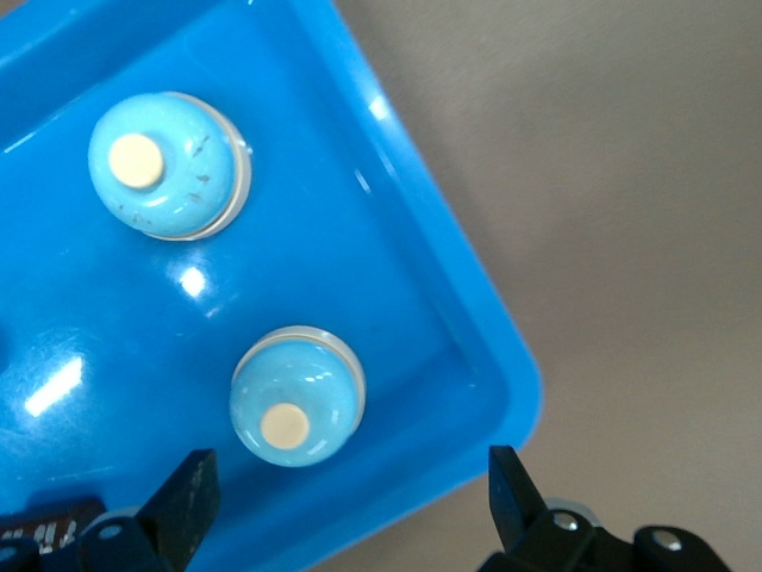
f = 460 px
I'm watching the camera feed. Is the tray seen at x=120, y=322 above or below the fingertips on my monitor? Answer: Above.
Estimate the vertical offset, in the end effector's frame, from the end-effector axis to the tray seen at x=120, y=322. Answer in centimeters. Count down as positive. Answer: -3.5
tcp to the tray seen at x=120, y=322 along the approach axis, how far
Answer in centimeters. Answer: 6.7
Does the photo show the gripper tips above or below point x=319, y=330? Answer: Below.
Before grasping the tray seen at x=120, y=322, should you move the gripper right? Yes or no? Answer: No.
